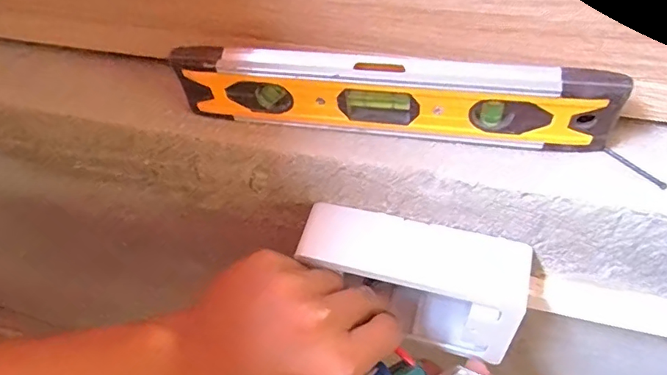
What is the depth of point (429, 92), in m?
0.24
